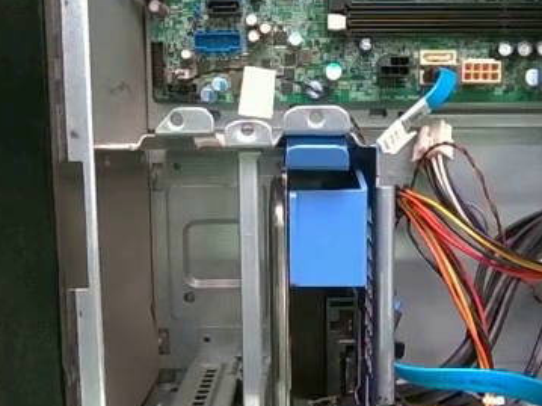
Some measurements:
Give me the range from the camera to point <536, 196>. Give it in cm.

31.2 cm

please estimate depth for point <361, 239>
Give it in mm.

162 mm

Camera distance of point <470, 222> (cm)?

27.7 cm

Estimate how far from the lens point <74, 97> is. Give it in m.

0.152 m

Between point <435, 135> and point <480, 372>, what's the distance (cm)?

13.0 cm

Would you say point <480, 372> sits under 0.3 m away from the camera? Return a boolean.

True

